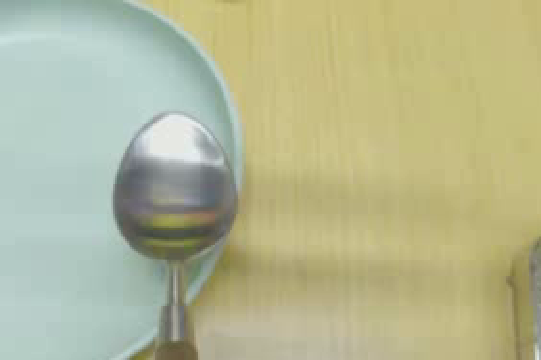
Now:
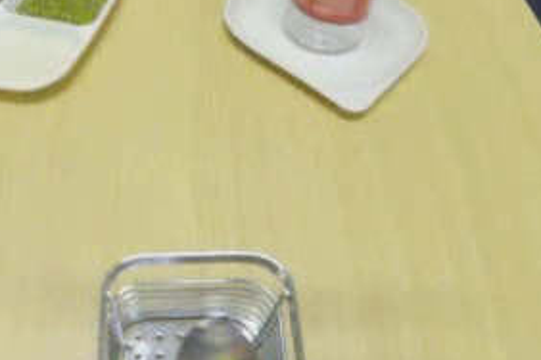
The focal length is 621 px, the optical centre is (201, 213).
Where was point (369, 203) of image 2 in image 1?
out of view
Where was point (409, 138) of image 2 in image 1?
out of view
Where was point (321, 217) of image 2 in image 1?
out of view
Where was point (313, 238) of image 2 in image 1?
out of view
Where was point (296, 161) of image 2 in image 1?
out of view
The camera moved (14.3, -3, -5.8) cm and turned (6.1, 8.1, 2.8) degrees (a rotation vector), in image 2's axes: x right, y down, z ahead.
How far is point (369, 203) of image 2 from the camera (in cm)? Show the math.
In image 1: out of view, so can't triangulate
Estimated depth ≈ 36.6 cm
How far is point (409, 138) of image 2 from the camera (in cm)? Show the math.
In image 1: out of view, so can't triangulate
Estimated depth ≈ 39.4 cm
